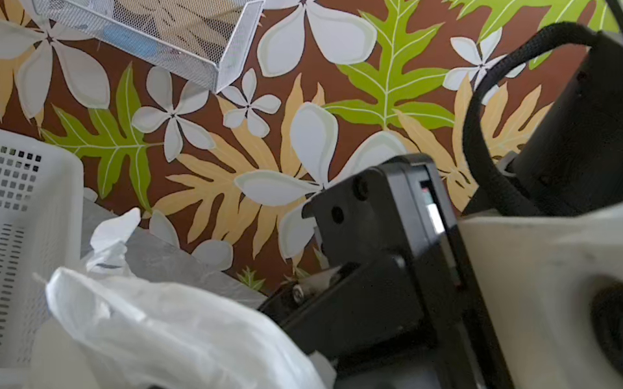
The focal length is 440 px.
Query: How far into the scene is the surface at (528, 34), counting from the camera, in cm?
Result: 61.0
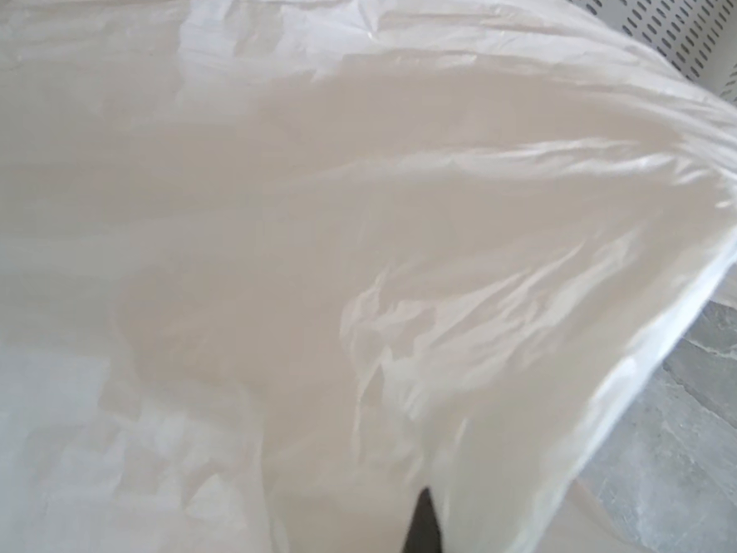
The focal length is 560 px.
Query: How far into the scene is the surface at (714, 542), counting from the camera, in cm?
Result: 34.8
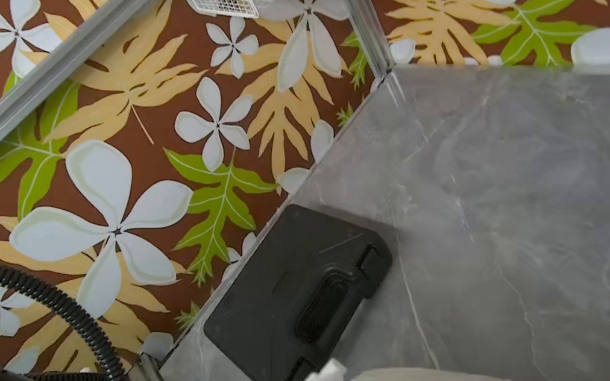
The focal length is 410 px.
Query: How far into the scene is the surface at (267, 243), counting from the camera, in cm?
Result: 62.5
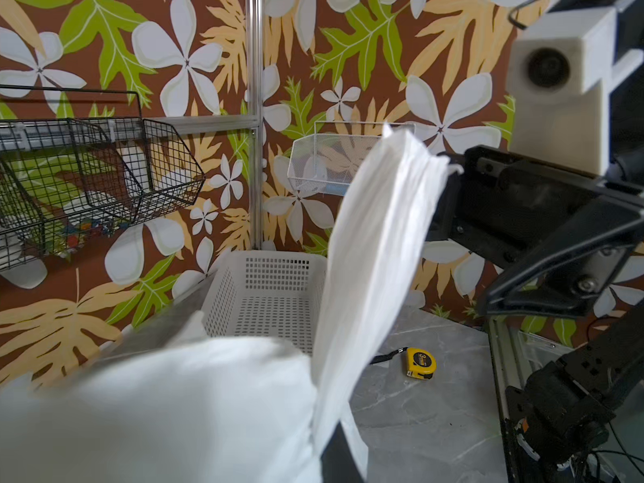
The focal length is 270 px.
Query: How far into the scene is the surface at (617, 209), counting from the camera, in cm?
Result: 13.4
